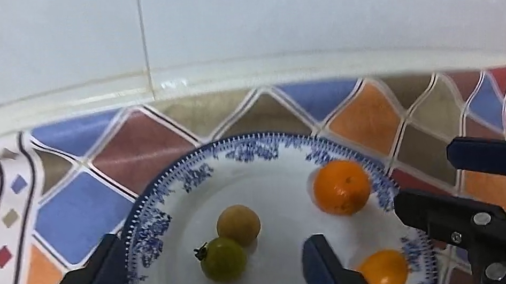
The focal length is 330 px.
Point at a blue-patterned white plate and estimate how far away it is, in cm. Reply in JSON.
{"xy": [159, 220], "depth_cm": 22.4}
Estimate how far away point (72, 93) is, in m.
0.263
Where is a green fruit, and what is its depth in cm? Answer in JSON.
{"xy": [224, 259], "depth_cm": 18.8}
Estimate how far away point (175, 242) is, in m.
0.216
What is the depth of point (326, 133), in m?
0.296
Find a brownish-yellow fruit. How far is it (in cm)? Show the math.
Location: (238, 224)
Edge pixels: (219, 216), (259, 232)
Apparent size = sqrt((259 - 219)^2 + (232 - 216)^2) = 43 px
Real size ≈ 2.8 cm
Depth = focal length * real size / apparent size = 330 * 2.8 / 43 = 21.5 cm
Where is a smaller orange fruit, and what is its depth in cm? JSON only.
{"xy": [383, 271], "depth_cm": 17.1}
